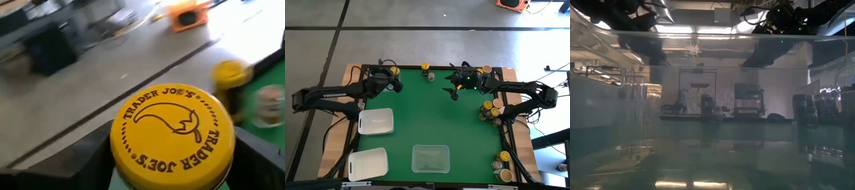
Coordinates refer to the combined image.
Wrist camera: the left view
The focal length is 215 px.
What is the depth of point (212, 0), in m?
2.76
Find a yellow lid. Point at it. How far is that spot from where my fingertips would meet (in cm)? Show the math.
Where the fingertips would meet: at (165, 131), depth ≈ 11.0 cm
Yellow lid: at (171, 138), depth ≈ 7.7 cm
Ahead = object depth − fingertip depth = 7.7 − 11.0 = -3.3 cm
Right of the fingertips ≈ -0.1 cm
Down from the fingertips ≈ -0.3 cm
Distance = √(ahead² + right² + down²) = √((-3.3)² + (-0.1)² + (-0.3)²) = 3.3 cm
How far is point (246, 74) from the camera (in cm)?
28.6
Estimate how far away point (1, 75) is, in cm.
277.6
